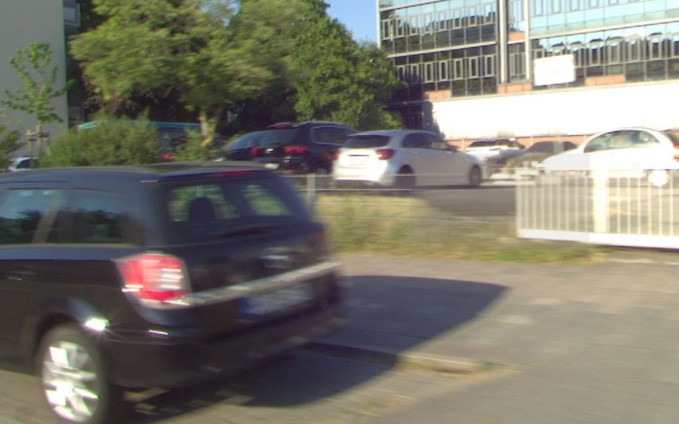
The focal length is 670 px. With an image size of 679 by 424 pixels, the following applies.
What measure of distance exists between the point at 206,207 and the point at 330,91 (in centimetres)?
4227

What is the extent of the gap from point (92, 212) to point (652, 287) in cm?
503

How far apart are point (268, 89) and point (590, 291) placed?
7604 mm

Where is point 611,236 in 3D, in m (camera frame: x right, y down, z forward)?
(3.52, 0.32, 8.28)

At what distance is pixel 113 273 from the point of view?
3.93 meters

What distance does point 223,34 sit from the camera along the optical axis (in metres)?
12.5

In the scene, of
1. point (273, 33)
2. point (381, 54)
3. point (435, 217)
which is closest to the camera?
point (435, 217)

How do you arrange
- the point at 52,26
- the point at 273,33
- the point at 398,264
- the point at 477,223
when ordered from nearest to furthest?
the point at 398,264, the point at 477,223, the point at 273,33, the point at 52,26

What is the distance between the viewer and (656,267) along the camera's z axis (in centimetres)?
715

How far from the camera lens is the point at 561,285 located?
679 centimetres

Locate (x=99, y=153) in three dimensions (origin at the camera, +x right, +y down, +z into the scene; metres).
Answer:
(-5.33, -1.32, 16.37)

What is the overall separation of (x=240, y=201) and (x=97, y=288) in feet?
4.65

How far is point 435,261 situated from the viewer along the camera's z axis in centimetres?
869

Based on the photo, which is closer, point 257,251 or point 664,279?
point 257,251

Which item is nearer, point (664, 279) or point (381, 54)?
point (664, 279)

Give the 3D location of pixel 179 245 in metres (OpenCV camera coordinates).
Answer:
(-0.84, 0.17, 3.87)

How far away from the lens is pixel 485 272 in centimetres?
772

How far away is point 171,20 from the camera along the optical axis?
47.0 ft

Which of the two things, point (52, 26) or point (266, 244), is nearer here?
point (266, 244)

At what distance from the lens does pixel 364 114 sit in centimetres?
4784

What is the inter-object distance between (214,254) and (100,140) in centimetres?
1359

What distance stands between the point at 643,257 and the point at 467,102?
44.1 meters

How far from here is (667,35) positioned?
39.9 metres
